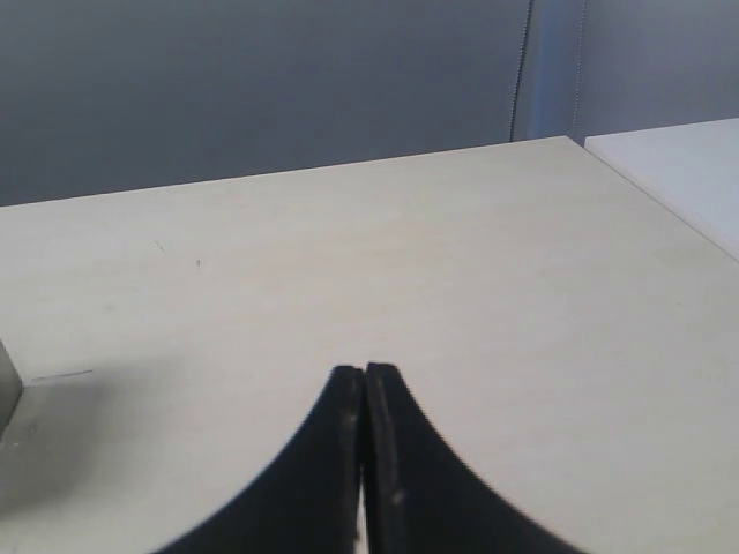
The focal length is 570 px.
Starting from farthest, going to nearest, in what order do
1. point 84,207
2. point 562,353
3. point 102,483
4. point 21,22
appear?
point 21,22 → point 84,207 → point 562,353 → point 102,483

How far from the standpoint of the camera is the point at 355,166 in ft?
2.194

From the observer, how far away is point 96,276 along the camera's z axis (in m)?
0.506

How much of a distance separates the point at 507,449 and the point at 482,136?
679 mm

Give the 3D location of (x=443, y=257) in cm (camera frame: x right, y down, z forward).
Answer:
(6.6, 0.5, 49.6)

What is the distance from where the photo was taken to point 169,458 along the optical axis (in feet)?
1.105

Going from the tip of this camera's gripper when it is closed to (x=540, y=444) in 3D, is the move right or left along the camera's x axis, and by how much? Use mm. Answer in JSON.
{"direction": "right", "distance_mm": 100}

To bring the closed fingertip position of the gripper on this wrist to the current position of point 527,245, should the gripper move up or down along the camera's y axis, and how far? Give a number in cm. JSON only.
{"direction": "up", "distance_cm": 3.8}

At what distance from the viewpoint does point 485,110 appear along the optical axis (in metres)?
0.907

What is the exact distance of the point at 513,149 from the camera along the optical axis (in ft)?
2.240

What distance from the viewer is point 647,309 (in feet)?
1.385

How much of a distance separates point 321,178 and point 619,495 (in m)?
0.446

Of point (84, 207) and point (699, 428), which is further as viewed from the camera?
point (84, 207)

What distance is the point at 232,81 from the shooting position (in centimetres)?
83.3

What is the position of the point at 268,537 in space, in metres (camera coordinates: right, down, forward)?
(-0.011, 0.030, 0.061)

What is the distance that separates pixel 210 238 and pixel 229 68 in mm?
374

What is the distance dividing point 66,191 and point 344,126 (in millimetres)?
443

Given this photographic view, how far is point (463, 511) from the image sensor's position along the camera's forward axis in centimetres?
6.8

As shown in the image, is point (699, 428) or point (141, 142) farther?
point (141, 142)

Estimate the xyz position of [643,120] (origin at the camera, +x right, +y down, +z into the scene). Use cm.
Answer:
(40.4, -19.3, 84.2)

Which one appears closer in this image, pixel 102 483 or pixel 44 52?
pixel 102 483

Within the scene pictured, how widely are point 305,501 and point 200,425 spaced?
1.026 ft

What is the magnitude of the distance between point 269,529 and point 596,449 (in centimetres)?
30.7

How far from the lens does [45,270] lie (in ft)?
1.700

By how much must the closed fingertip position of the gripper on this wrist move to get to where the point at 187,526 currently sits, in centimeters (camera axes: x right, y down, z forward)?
(-9.4, 11.2, 18.0)

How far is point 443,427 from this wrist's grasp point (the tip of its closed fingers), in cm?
23.9

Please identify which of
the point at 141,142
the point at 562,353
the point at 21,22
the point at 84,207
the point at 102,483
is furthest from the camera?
the point at 141,142
